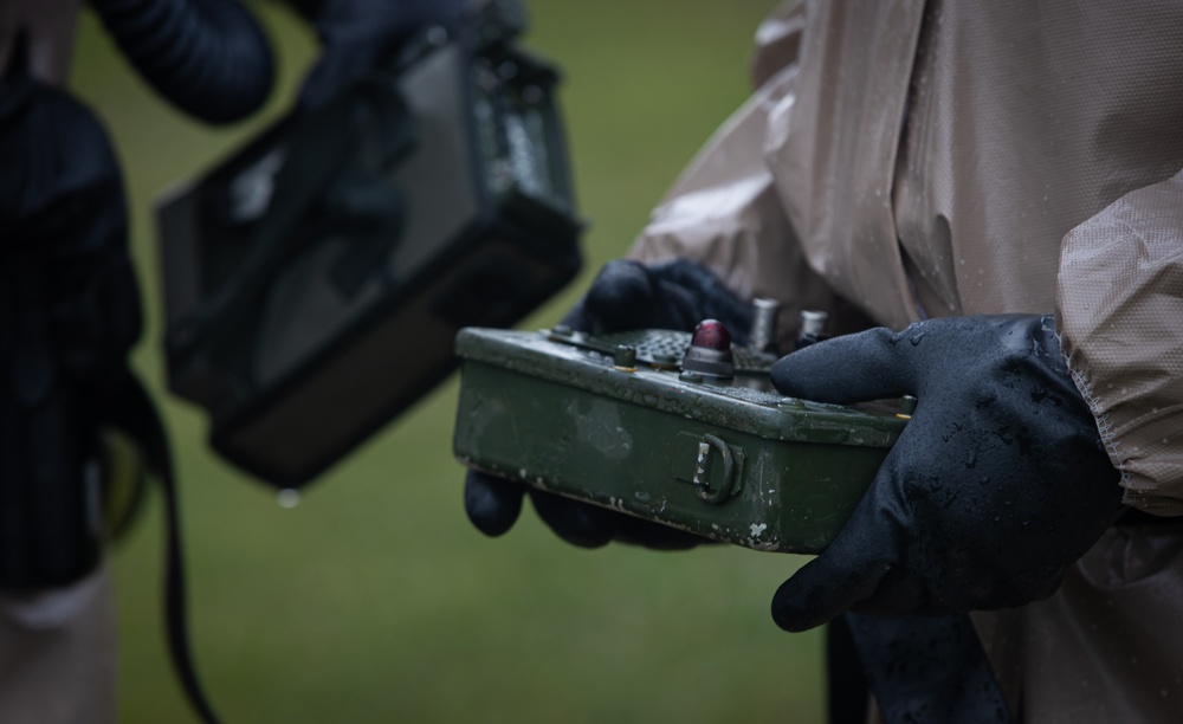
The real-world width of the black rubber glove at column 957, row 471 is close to 15.3 cm.
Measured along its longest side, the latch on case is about 3.5 cm.
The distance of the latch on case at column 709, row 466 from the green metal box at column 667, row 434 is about 2.9 cm.
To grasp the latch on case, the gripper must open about 2.2 cm.
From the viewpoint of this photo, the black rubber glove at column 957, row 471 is 82.6 cm away.
